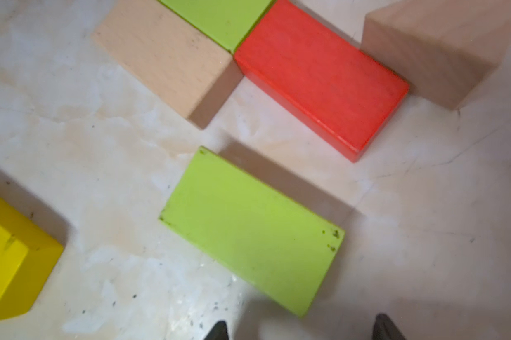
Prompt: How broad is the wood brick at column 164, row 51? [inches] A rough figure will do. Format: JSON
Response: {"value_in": 1}

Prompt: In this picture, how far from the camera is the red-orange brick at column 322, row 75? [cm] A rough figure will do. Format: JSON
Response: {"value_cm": 10}

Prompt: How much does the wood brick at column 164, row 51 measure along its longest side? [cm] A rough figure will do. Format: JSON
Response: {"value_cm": 6}

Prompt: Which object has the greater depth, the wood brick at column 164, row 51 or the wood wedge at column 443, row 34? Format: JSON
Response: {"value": "wood brick"}

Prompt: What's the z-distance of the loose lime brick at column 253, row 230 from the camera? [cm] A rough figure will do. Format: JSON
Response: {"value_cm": 9}

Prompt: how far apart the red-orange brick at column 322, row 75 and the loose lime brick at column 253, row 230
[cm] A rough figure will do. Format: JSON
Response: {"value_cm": 6}

